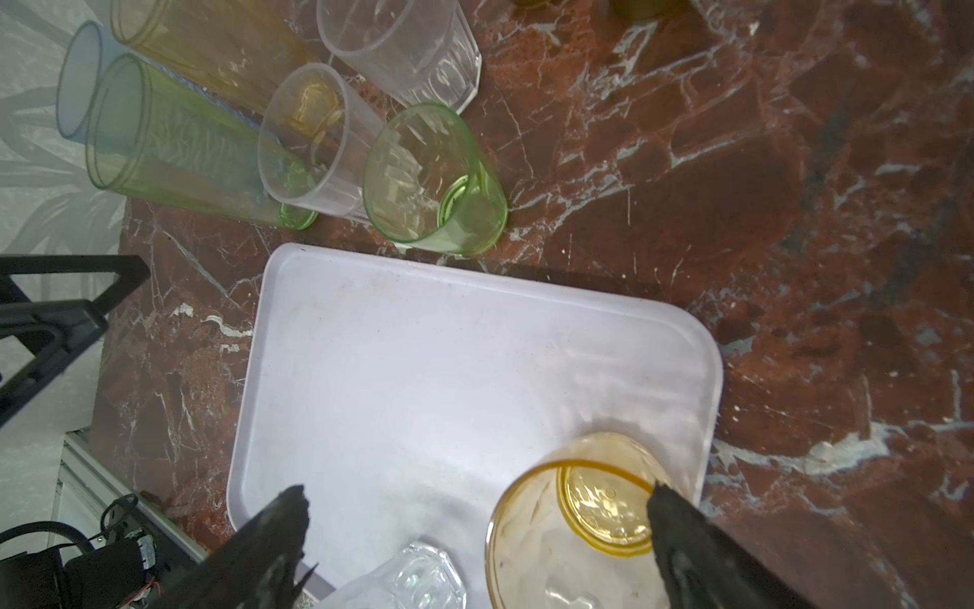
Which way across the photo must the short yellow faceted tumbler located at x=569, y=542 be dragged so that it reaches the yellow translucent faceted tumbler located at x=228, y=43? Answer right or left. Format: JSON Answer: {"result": "left"}
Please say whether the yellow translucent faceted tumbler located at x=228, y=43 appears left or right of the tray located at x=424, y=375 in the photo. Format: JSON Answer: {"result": "left"}
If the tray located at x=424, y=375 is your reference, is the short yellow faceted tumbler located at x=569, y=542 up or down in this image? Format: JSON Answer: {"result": "down"}
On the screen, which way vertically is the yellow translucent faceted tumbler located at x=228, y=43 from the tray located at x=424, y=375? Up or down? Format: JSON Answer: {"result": "up"}
